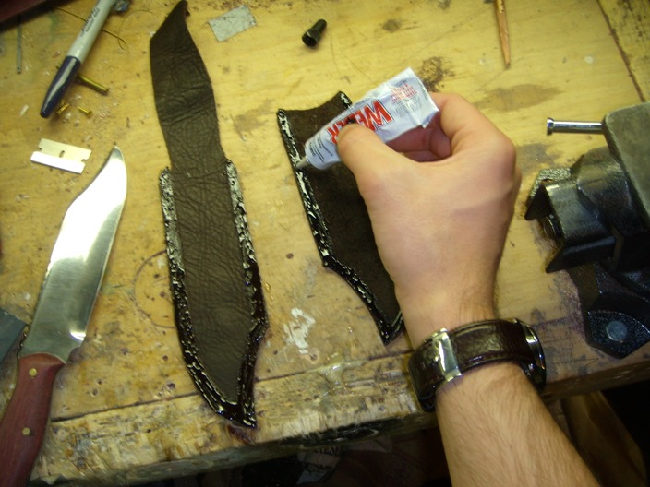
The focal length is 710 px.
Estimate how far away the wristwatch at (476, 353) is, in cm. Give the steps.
Endpoints: (409, 374), (543, 351)
True size: about 7.6 cm
Size in the image = sqrt((543 - 409)^2 + (374 - 351)^2) = 136 px
Depth = focal length * true size / size in the image = 710 * 7.6 / 136 = 39.7 cm
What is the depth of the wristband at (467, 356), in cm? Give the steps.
Endpoints: (409, 375), (542, 351)
True size: about 7.6 cm
Size in the image = sqrt((542 - 409)^2 + (375 - 351)^2) = 135 px
Depth = focal length * true size / size in the image = 710 * 7.6 / 135 = 40.0 cm
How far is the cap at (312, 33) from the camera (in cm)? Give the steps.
Endpoints: (323, 19), (306, 46)
True size: about 2.5 cm
Size in the image = sqrt((323 - 306)^2 + (46 - 19)^2) = 32 px
Depth = focal length * true size / size in the image = 710 * 2.5 / 32 = 55.5 cm
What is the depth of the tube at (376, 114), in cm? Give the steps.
Endpoints: (297, 168), (427, 89)
True size: about 10.8 cm
Size in the image = sqrt((427 - 297)^2 + (168 - 89)^2) = 152 px
Depth = focal length * true size / size in the image = 710 * 10.8 / 152 = 50.4 cm
